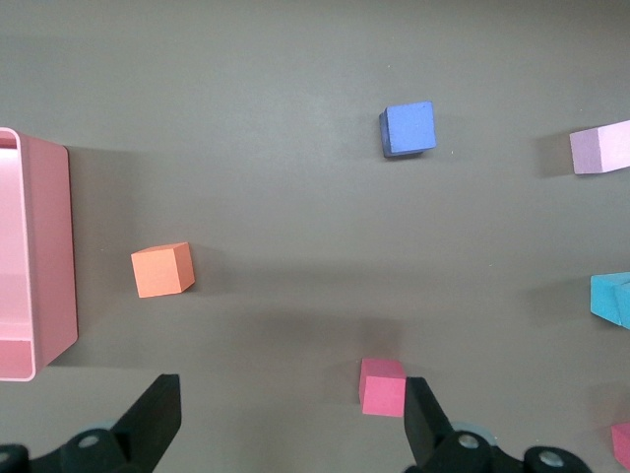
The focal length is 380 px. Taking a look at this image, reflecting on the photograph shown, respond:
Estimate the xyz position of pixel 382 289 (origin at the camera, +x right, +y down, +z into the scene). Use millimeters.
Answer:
(97, 73, 576)

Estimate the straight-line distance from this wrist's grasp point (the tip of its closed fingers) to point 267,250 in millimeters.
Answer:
413

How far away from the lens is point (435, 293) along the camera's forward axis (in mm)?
576

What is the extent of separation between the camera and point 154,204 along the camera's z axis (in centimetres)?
56.1

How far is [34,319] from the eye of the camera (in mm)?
482

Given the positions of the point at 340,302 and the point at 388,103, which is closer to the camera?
the point at 388,103

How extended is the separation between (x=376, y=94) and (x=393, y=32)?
8.7 centimetres

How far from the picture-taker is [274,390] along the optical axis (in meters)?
0.598

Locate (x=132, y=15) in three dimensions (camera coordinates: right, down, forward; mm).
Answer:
(-258, -314, 526)

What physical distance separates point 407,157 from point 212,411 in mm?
494

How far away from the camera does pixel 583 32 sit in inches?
20.76

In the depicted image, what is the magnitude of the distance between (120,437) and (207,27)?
55.6 cm

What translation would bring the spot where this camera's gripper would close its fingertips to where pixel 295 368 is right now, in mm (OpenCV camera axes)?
(-24, 136, 429)

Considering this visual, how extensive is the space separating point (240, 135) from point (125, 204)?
0.654 ft

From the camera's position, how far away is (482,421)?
1.981 ft

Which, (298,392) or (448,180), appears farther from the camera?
(298,392)

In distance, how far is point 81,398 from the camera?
60.2 centimetres

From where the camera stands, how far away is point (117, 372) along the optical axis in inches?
23.45

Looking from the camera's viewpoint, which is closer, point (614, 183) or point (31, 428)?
point (614, 183)

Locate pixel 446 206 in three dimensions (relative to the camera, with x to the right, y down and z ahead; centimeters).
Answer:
(18.8, -5.0, 55.9)

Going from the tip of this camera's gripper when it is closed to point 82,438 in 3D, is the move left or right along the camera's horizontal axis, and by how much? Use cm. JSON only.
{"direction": "left", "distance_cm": 5.4}

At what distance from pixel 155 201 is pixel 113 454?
511mm

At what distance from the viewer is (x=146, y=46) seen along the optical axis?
0.531 metres

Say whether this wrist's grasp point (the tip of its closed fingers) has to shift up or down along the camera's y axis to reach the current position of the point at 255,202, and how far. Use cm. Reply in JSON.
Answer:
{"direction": "up", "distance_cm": 11.8}

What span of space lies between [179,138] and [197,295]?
0.232m
